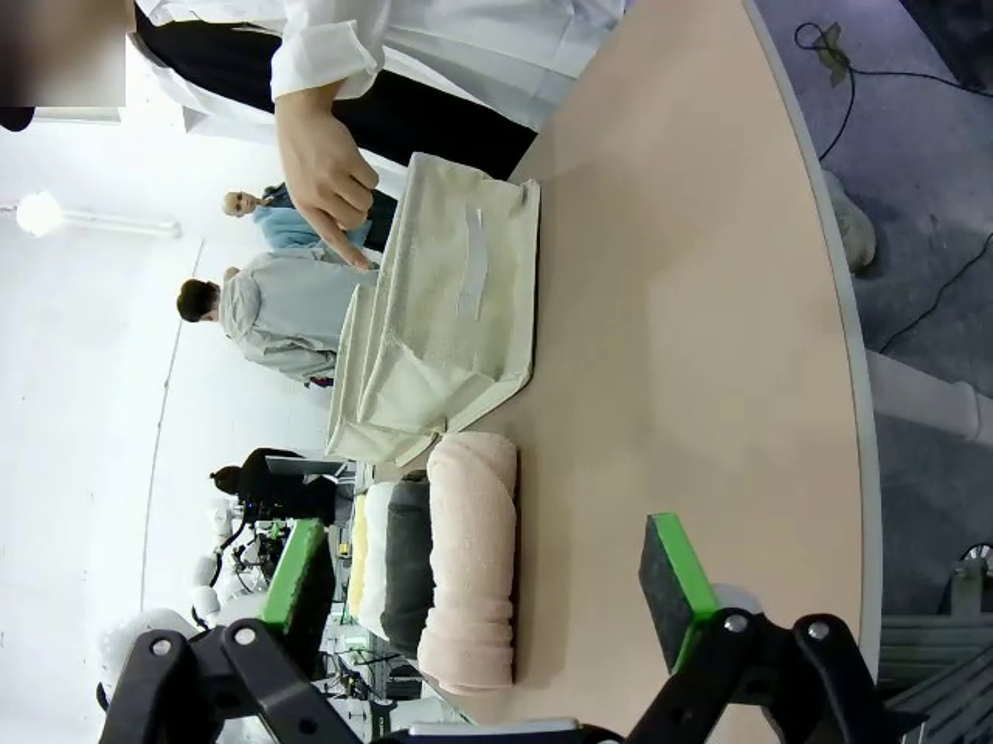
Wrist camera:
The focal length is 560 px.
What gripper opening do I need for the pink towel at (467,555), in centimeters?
roughly 6.6 centimeters
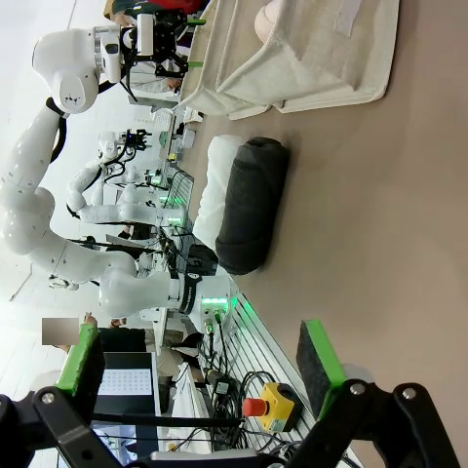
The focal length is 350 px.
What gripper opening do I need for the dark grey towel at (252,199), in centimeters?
roughly 8.1 centimeters
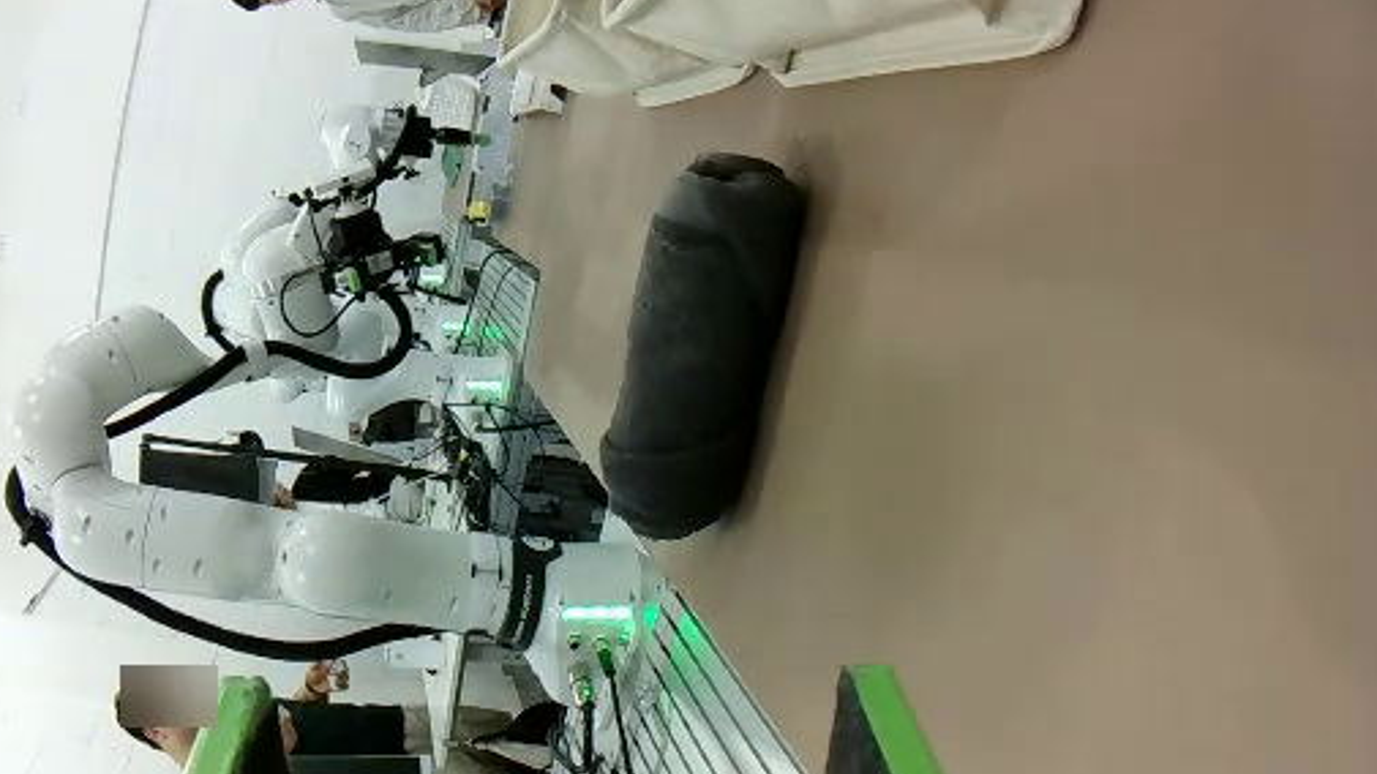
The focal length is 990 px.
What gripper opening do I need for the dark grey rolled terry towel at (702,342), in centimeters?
roughly 8.1 centimeters
